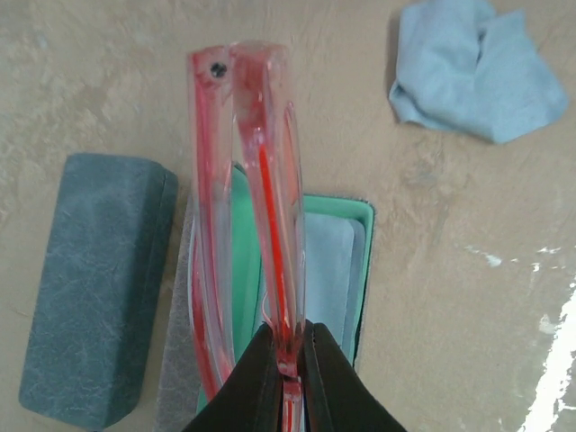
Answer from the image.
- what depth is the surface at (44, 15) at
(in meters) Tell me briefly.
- Relative to the camera, the surface at (44, 15) sits at a depth of 0.290 meters.
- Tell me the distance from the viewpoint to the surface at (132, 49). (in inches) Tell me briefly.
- The surface at (132, 49) appears at a camera distance of 10.4 inches.
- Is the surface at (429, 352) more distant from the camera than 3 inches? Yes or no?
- yes
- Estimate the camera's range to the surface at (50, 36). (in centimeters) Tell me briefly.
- The surface at (50, 36) appears at a camera distance of 28.6 centimeters.
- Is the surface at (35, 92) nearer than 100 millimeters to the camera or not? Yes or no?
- no
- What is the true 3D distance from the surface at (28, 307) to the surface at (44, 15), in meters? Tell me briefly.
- The distance of the surface at (28, 307) from the surface at (44, 15) is about 0.237 meters.
